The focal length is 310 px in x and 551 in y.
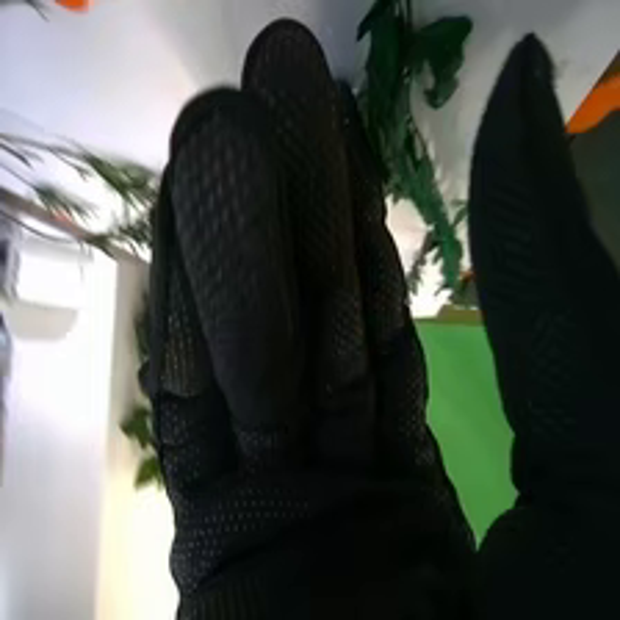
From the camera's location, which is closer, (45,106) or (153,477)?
(45,106)

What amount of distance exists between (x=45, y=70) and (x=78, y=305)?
311.2cm

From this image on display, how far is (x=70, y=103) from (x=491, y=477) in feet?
4.583

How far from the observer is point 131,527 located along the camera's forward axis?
2955mm

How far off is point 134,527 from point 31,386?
1.171 metres

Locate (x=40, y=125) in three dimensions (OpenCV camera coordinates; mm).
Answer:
(-126, -47, 143)

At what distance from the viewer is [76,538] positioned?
2.699m

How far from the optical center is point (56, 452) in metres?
2.769

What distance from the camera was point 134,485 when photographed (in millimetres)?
2972

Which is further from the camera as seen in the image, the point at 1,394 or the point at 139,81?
the point at 1,394

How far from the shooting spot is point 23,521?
9.081 feet

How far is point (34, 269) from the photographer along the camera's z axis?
7.946 ft

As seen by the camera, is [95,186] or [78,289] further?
[78,289]

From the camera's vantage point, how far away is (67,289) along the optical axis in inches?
101.48

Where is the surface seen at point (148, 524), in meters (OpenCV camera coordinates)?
(-1.661, 1.226, 3.125)

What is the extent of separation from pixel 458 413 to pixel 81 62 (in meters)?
1.343

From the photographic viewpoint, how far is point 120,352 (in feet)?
9.331
